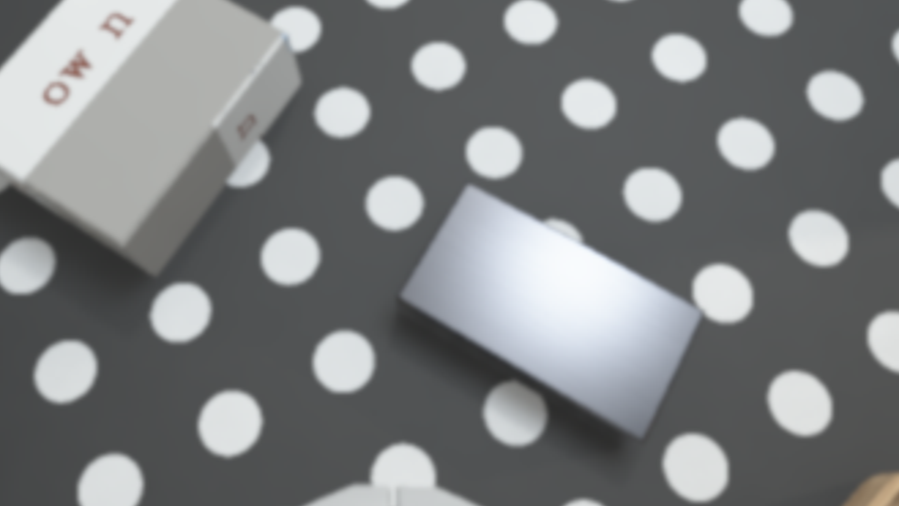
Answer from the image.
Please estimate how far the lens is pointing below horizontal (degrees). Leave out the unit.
73
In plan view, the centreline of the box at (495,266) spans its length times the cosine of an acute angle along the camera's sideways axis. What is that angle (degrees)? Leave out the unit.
30
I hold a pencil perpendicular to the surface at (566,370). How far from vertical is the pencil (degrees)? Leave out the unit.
0
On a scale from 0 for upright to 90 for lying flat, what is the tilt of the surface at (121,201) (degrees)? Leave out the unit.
90
